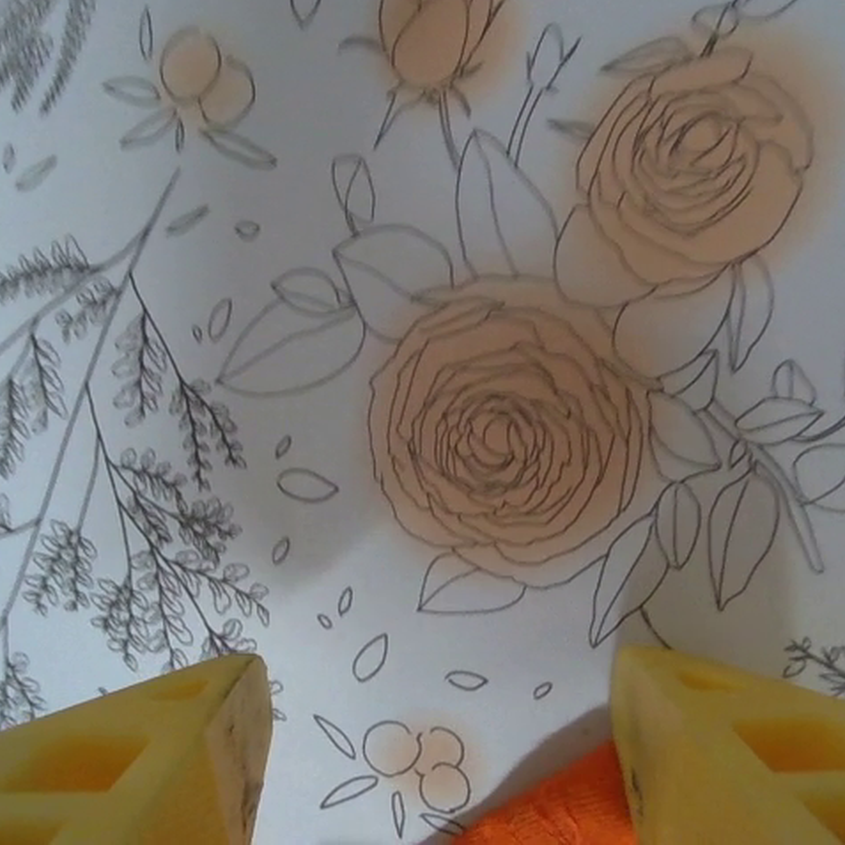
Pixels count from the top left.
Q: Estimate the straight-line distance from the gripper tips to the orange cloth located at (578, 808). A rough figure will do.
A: Estimated at 27 mm.
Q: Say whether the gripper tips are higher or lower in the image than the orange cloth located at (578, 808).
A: The gripper tips are higher in the image.
